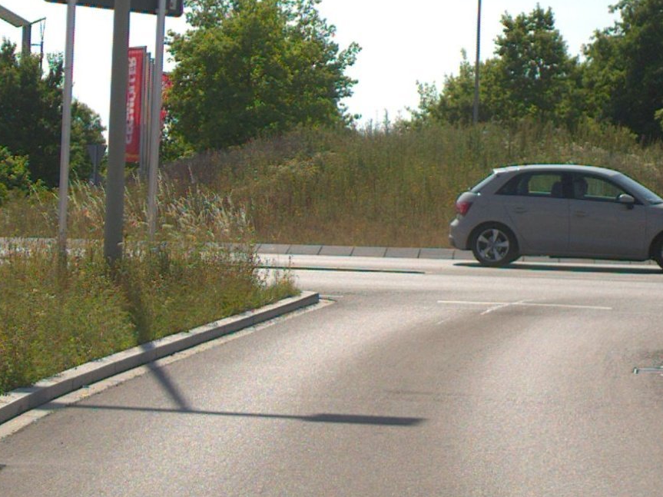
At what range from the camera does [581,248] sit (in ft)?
118

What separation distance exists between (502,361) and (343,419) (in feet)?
13.2

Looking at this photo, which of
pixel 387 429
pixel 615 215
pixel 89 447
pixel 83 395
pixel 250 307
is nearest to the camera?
pixel 89 447

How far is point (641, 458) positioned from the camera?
1274 cm

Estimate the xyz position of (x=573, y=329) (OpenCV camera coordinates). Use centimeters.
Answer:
(197, 65, 2155)

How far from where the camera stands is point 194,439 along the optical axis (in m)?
13.0

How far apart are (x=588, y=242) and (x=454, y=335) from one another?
15575mm

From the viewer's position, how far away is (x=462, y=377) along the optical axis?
55.6 ft

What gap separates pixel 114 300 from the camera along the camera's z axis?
17.7 meters

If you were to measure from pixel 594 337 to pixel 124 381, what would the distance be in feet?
19.0

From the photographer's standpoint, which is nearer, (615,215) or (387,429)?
(387,429)

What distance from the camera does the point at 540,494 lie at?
1133 centimetres

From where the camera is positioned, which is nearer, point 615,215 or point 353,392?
point 353,392

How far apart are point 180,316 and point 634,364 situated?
3.17 m

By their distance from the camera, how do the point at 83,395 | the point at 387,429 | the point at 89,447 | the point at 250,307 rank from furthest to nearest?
the point at 250,307, the point at 83,395, the point at 387,429, the point at 89,447

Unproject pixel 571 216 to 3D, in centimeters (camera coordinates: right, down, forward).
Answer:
(326, -44, 3587)

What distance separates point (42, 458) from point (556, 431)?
2.97m

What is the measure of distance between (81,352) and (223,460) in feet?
11.5

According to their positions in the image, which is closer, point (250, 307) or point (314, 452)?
point (314, 452)

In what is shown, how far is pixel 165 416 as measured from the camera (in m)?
14.0

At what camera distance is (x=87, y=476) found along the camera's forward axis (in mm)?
11560

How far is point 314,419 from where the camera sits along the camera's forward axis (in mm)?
13997

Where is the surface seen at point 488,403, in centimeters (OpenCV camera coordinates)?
(90, 88, 1519)
